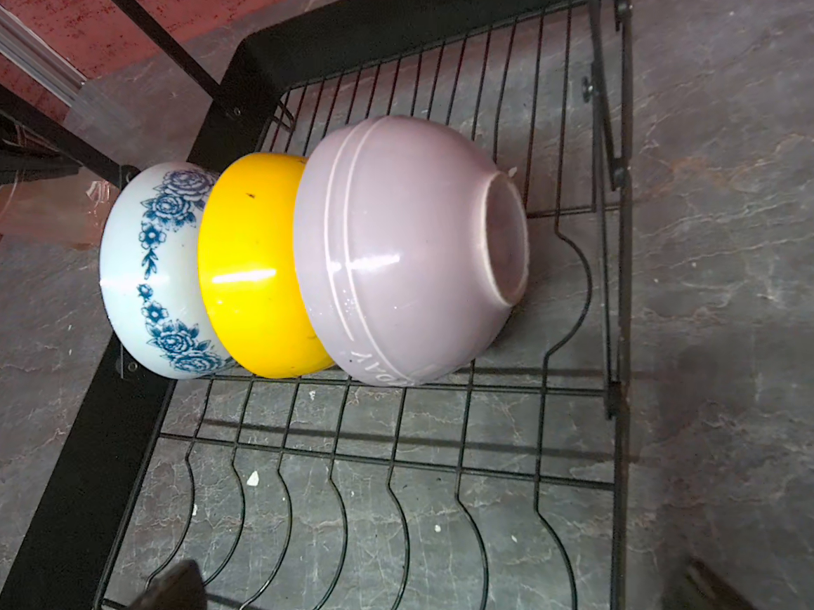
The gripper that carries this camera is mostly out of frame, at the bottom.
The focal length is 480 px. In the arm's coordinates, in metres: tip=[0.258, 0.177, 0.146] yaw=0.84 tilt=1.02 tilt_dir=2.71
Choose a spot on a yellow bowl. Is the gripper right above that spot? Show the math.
Yellow bowl: pixel (247, 267)
Where the gripper would land: (560, 589)
Offset right in the picture ≈ -0.093 m
Offset up in the picture ≈ 0.114 m
Picture right, in the arm's axes = (cos(yaw), sin(yaw)) = (cos(0.84), sin(0.84)) = (0.667, 0.745)
Picture up, in the arm's axes = (-sin(yaw), cos(yaw)) = (-0.745, 0.667)
Move = offset right × picture right + offset up × picture up = -0.093 × (0.667, 0.745) + 0.114 × (-0.745, 0.667) = (-0.147, 0.007) m
New position = tip + move = (0.258, 0.177) + (-0.147, 0.007) = (0.111, 0.184) m
Length of the move = √((-0.147)² + 0.007²) = 0.147 m
Lined up (within 0.02 m)? 0.147 ≥ 0.02, so no
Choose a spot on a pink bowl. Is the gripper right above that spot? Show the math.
Pink bowl: pixel (411, 246)
Where the gripper would land: (560, 589)
Offset right in the picture ≈ -0.016 m
Offset up in the picture ≈ 0.101 m
Picture right, in the arm's axes = (cos(yaw), sin(yaw)) = (cos(0.84), sin(0.84)) = (0.667, 0.745)
Picture up, in the arm's axes = (-sin(yaw), cos(yaw)) = (-0.745, 0.667)
Move = offset right × picture right + offset up × picture up = -0.016 × (0.667, 0.745) + 0.101 × (-0.745, 0.667) = (-0.086, 0.055) m
New position = tip + move = (0.258, 0.177) + (-0.086, 0.055) = (0.172, 0.232) m
Length of the move = √((-0.086)² + 0.055²) = 0.102 m
Lined up (within 0.02 m)? 0.102 ≥ 0.02, so no
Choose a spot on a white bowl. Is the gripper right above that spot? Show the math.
White bowl: pixel (149, 246)
Where the gripper would land: (560, 589)
Offset right in the picture ≈ -0.150 m
Offset up in the picture ≈ 0.137 m
Picture right, in the arm's axes = (cos(yaw), sin(yaw)) = (cos(0.84), sin(0.84)) = (0.667, 0.745)
Picture up, in the arm's axes = (-sin(yaw), cos(yaw)) = (-0.745, 0.667)
Move = offset right × picture right + offset up × picture up = -0.150 × (0.667, 0.745) + 0.137 × (-0.745, 0.667) = (-0.202, -0.020) m
New position = tip + move = (0.258, 0.177) + (-0.202, -0.020) = (0.056, 0.157) m
Length of the move = √((-0.202)² + (-0.020)²) = 0.203 m
Lined up (within 0.02 m)? 0.203 ≥ 0.02, so no
